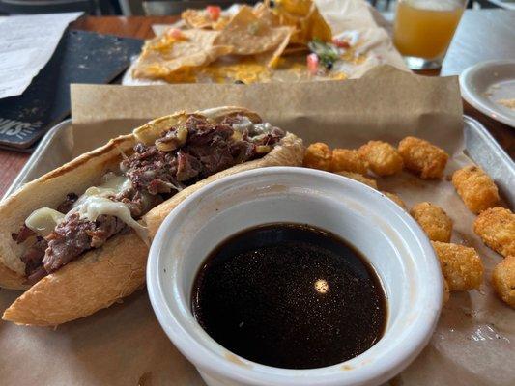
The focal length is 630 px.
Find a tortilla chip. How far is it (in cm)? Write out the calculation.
Pixel: (179, 53)
Edge pixels: (135, 66), (230, 46)
Size in pixels = sqrt((230 - 135)^2 + (66 - 46)^2) = 97 px
Actual size: about 7.0 cm
Distance = focal length * actual size / size in pixels = 630 * 7.0 / 97 = 45.5 cm
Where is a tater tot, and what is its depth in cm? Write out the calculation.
Pixel: (459, 265)
Edge pixels: (438, 241), (478, 287)
Size in pixels = sqrt((478 - 438)^2 + (287 - 241)^2) = 61 px
Actual size: about 2.7 cm
Distance = focal length * actual size / size in pixels = 630 * 2.7 / 61 = 27.9 cm
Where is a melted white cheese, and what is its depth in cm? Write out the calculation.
Pixel: (92, 207)
Edge pixels: (25, 221), (148, 197)
Size in pixels = sqrt((148 - 25)^2 + (221 - 197)^2) = 125 px
Actual size: about 5.5 cm
Distance = focal length * actual size / size in pixels = 630 * 5.5 / 125 = 27.7 cm
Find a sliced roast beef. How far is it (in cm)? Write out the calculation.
Pixel: (152, 183)
Edge pixels: (24, 261), (268, 124)
Size in pixels = sqrt((268 - 24)^2 + (261 - 124)^2) = 280 px
Actual size: about 13.1 cm
Distance = focal length * actual size / size in pixels = 630 * 13.1 / 280 = 29.5 cm
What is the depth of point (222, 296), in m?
0.247
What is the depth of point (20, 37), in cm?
46.0
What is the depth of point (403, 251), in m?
0.238
